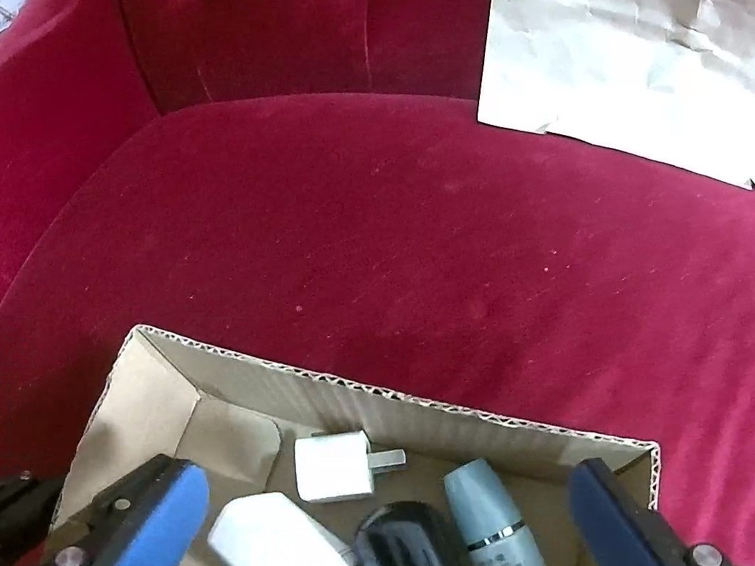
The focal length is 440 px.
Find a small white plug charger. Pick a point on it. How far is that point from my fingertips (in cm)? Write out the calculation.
Where the fingertips would meet: at (394, 455), depth ≈ 12.9 cm
Small white plug charger: at (335, 470), depth ≈ 17.0 cm
Forward = object depth − fingertip depth = 17.0 − 12.9 = 4.1 cm
Right of the fingertips ≈ -2.3 cm
Down from the fingertips ≈ 1.8 cm
Distance = √(forward² + right² + down²) = √(4.1² + (-2.3)² + 1.8²) = 5.0 cm
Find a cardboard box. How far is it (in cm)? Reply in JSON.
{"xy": [369, 396], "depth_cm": 14.6}
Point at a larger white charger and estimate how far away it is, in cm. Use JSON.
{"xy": [279, 556], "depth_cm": 14.6}
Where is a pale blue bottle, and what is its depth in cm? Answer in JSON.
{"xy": [503, 556], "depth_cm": 14.5}
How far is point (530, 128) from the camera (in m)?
0.30
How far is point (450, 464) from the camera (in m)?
0.19
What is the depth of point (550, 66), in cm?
28.3
